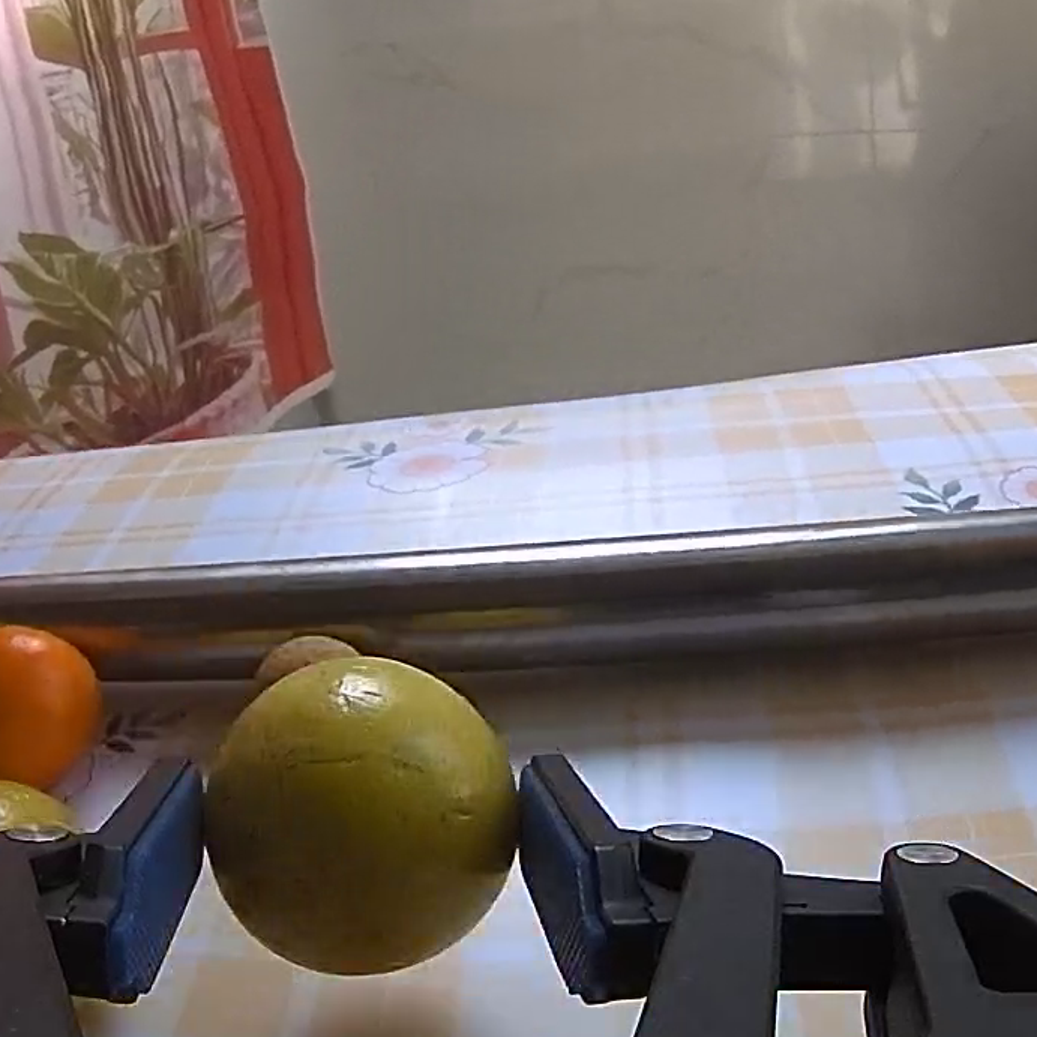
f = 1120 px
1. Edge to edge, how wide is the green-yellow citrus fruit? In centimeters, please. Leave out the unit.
3.8
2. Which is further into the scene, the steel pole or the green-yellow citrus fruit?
steel pole
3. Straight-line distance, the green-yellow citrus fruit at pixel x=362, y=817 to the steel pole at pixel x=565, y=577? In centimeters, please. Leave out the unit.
11.9
